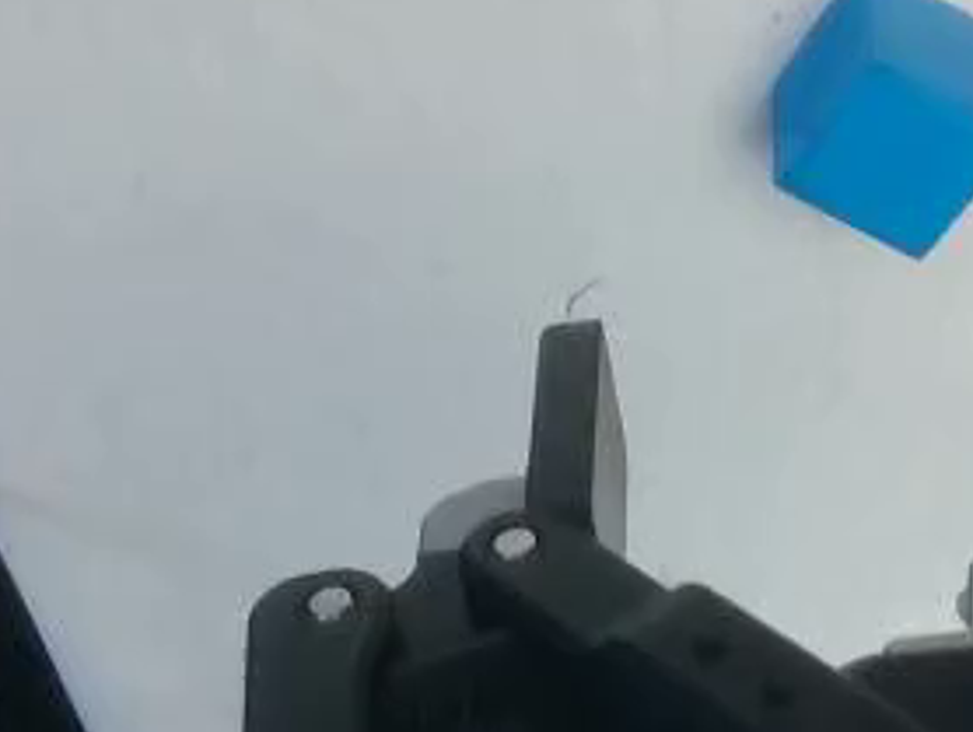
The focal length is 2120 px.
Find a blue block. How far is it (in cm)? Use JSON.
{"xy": [897, 99], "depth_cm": 55.7}
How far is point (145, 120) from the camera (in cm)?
62.7
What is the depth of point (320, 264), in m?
0.664
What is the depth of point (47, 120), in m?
0.628
